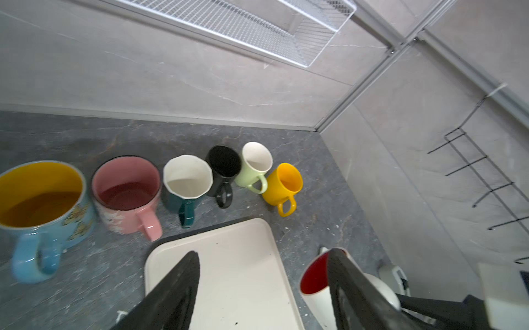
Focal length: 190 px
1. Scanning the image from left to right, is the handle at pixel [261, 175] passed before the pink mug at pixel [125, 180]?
no
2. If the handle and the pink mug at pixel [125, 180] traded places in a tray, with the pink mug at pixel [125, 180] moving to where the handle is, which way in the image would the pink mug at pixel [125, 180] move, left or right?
right
